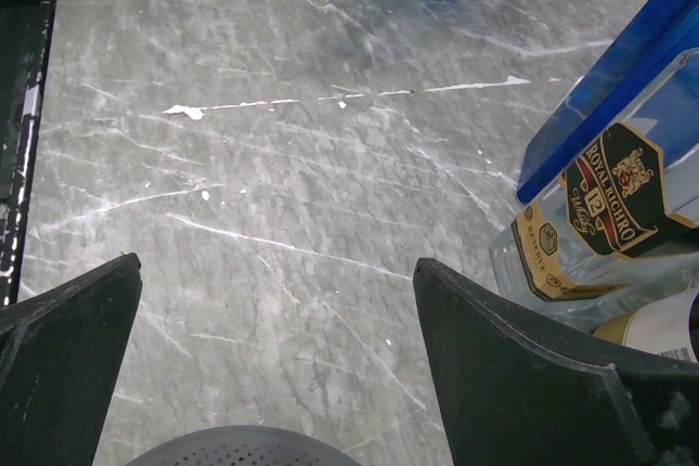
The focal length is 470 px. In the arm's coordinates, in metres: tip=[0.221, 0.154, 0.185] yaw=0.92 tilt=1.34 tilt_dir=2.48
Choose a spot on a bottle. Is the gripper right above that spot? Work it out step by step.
Bottle: pixel (636, 214)
Spot straight below the gripper: (274, 362)
Error right in the image ≈ 0.160 m
Error up in the image ≈ 0.041 m
Image right, in the arm's axes = (cos(yaw), sin(yaw)) = (cos(0.92), sin(0.92)) = (0.606, 0.796)
Image up, in the arm's axes = (-sin(yaw), cos(yaw)) = (-0.796, 0.606)
Move = error right × image right + error up × image up = 0.160 × (0.606, 0.796) + 0.041 × (-0.796, 0.606) = (0.064, 0.152) m
Target = tip + move = (0.221, 0.154) + (0.064, 0.152) = (0.285, 0.306) m
Length of the move = √(0.064² + 0.152²) = 0.165 m
Lined up (within 0.02 m)? 0.165 ≥ 0.02, so no
